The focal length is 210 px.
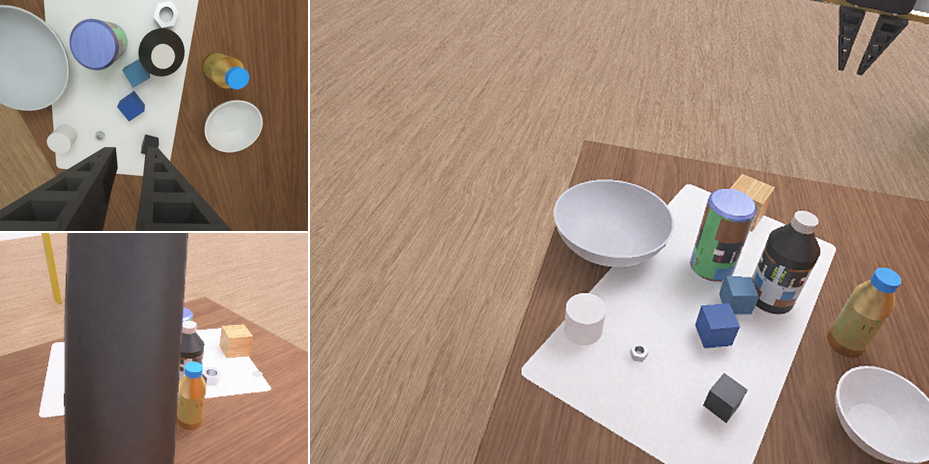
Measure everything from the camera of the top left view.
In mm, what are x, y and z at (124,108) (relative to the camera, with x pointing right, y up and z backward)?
(-58, 13, -397)

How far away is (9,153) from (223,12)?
1498mm

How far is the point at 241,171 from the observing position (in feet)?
1.657

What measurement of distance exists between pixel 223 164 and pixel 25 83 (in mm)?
469

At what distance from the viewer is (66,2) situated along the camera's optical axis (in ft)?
1.185

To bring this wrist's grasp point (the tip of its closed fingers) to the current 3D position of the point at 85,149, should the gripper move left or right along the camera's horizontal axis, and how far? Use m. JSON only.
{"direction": "left", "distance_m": 0.150}

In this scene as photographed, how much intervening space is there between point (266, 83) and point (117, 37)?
319 millimetres

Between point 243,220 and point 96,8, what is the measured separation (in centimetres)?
62.8

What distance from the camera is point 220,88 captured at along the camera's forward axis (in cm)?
42.4

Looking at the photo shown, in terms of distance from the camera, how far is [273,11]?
1.217 feet

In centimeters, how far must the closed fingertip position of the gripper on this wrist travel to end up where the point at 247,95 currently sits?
40.5

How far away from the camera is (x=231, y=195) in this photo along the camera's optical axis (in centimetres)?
53.3

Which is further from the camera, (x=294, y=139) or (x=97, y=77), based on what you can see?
(x=294, y=139)

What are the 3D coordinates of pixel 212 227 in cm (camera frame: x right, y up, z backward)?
(1.2, -2.2, -4.1)

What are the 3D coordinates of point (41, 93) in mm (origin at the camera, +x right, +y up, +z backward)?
(-221, 43, -404)

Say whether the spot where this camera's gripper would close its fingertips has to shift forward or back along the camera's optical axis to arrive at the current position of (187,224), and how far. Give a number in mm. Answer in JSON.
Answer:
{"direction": "back", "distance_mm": 46}

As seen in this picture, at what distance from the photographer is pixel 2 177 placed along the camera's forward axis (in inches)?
55.51

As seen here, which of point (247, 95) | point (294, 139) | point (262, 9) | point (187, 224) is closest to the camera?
point (187, 224)

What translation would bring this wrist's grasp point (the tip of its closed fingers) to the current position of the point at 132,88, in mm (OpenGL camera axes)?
(-34, 74, -333)

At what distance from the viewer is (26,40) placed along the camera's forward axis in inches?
14.96

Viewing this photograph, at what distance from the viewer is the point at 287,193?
1.752 feet

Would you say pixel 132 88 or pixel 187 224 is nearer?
pixel 187 224

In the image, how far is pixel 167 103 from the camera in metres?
0.435

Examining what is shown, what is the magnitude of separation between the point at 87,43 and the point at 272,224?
25.91 inches

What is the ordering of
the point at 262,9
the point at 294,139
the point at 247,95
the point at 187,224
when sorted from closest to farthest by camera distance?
the point at 187,224 → the point at 262,9 → the point at 247,95 → the point at 294,139

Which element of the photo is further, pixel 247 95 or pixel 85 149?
pixel 85 149

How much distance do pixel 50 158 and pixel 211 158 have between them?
1.252 feet
